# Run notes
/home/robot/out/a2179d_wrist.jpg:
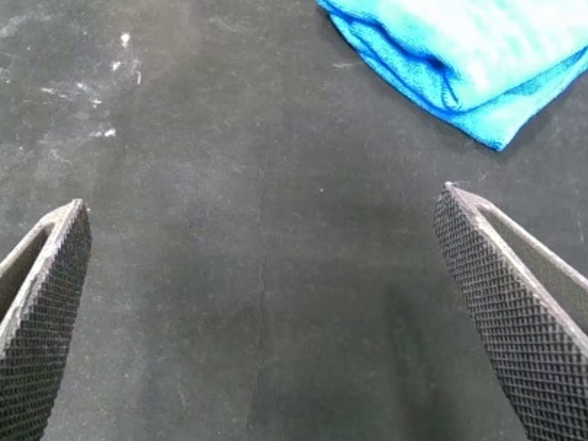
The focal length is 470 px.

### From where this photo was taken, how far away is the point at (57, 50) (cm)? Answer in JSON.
{"estimate_cm": 23.2}

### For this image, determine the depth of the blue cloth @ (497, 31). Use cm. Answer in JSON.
{"estimate_cm": 25.1}

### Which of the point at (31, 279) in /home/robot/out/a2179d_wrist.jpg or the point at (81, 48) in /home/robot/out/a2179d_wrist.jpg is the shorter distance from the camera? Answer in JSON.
{"estimate": "point at (31, 279) in /home/robot/out/a2179d_wrist.jpg"}

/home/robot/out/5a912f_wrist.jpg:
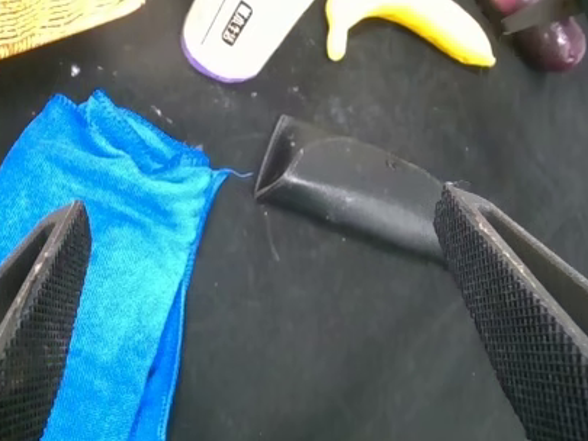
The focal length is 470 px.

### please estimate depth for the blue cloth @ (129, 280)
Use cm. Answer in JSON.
{"estimate_cm": 23.4}

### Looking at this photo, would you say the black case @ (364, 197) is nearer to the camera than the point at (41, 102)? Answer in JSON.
{"estimate": false}

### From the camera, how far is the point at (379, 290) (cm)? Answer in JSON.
{"estimate_cm": 34.9}

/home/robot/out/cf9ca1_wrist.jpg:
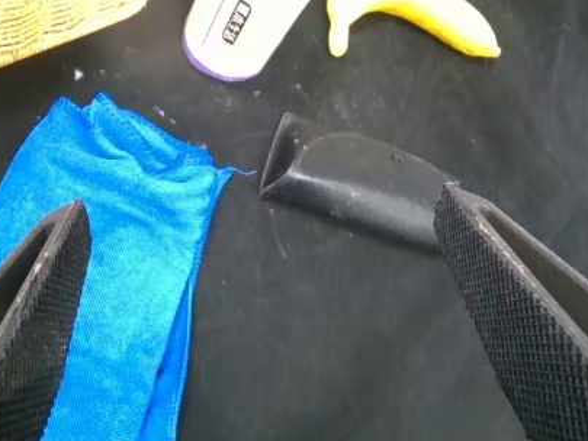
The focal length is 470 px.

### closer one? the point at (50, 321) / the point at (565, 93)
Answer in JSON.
{"estimate": "point at (50, 321)"}

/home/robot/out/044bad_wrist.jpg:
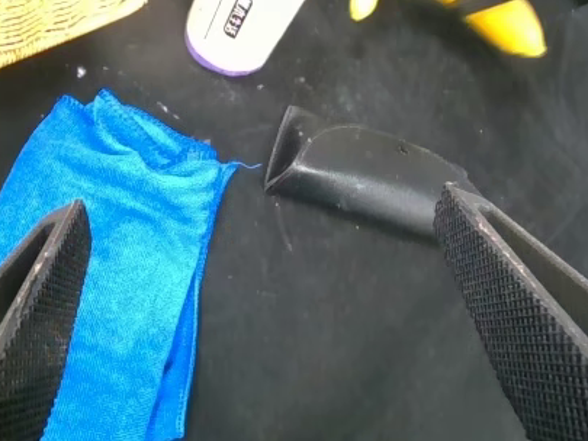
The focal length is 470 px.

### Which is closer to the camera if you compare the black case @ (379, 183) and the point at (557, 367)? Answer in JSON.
{"estimate": "point at (557, 367)"}

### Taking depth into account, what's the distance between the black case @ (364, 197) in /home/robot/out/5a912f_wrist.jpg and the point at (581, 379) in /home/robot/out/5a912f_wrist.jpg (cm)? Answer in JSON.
{"estimate_cm": 24.0}

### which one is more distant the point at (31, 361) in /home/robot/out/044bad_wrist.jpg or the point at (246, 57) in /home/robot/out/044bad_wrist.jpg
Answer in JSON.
{"estimate": "point at (246, 57) in /home/robot/out/044bad_wrist.jpg"}

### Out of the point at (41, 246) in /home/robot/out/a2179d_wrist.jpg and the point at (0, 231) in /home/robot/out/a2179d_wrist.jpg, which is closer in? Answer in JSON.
{"estimate": "point at (41, 246) in /home/robot/out/a2179d_wrist.jpg"}

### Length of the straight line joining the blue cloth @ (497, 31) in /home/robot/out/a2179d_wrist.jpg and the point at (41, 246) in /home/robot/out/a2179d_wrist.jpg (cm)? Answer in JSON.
{"estimate_cm": 24.1}

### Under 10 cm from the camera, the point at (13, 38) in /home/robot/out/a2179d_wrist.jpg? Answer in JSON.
{"estimate": false}

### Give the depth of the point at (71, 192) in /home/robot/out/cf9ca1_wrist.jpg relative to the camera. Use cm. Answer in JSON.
{"estimate_cm": 23.1}

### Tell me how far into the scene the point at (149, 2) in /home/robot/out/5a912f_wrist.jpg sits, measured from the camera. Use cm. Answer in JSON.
{"estimate_cm": 31.6}

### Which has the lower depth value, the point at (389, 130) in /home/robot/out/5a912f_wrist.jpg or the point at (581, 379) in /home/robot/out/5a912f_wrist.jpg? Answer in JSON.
{"estimate": "point at (581, 379) in /home/robot/out/5a912f_wrist.jpg"}

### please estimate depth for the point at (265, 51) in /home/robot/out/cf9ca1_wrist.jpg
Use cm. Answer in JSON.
{"estimate_cm": 31.0}

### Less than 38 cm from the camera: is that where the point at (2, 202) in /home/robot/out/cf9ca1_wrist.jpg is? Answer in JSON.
{"estimate": true}

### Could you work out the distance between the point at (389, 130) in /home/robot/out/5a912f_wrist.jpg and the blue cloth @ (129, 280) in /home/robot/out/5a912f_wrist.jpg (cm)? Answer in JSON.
{"estimate_cm": 25.5}

